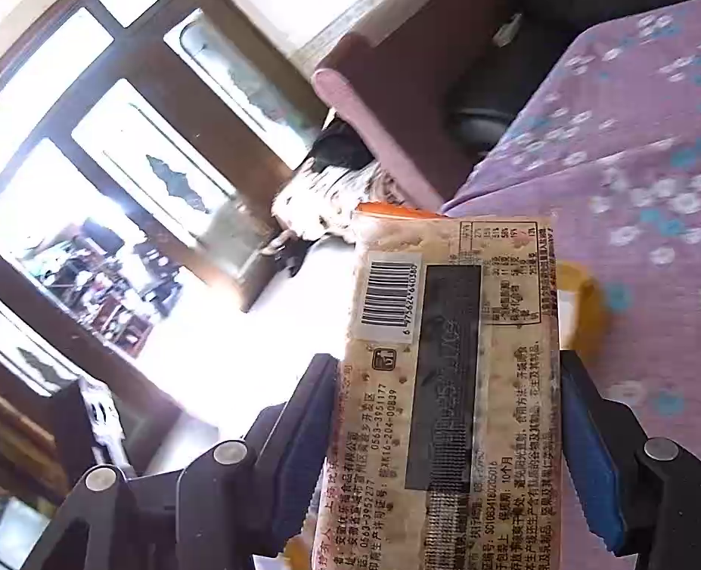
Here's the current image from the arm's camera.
Between the surface at column 460, row 286 and the surface at column 168, row 405, the one that lies farther from the camera is the surface at column 168, row 405.
distance from the surface at column 659, row 271 to the surface at column 51, row 128 is roughly 340.8 centimetres
distance from the surface at column 168, row 405 to the surface at column 523, row 402 is roughly 316.0 centimetres
The photo places the surface at column 523, row 402 at a depth of 10.1 centimetres.
The z-distance from the camera to the surface at column 51, row 128 is 257.5 centimetres.
Looking through the camera, the surface at column 659, row 271 is about 29.5 centimetres away.
From the camera's viewpoint, the closer of the surface at column 529, row 122 and the surface at column 305, row 291 is the surface at column 529, row 122.
